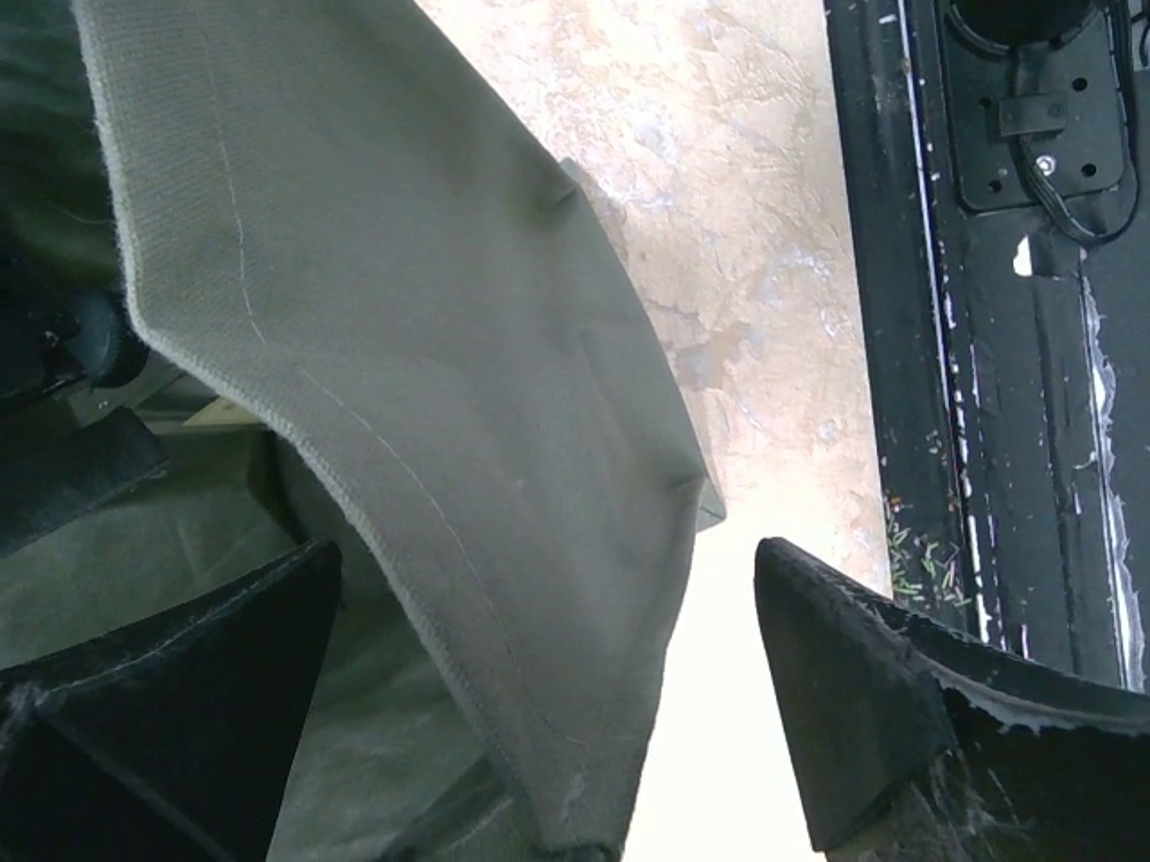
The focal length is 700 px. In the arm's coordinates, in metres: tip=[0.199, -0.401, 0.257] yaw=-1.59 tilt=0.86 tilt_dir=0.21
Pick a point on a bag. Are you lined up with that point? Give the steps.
Bag: pixel (396, 360)
Where the gripper would land if lowered straight down: (545, 554)
Gap right in the image: about -0.031 m
Gap up in the image: about 0.040 m
Image right, in the arm's axes = (cos(yaw), sin(yaw)) = (cos(-1.59), sin(-1.59)) = (-0.019, -1.000)
Image up, in the arm's axes = (-sin(yaw), cos(yaw)) = (1.000, -0.019)
Move = gap right * image right + gap up * image up = -0.031 * (-0.019, -1.000) + 0.040 * (1.000, -0.019) = (0.041, 0.030) m
Target = tip + move = (0.199, -0.401) + (0.041, 0.030) = (0.240, -0.371) m
Distance to move = sqrt(0.041^2 + 0.030^2) = 0.051 m
Lined up (within 0.02 m)? 0.051 >= 0.02, so no
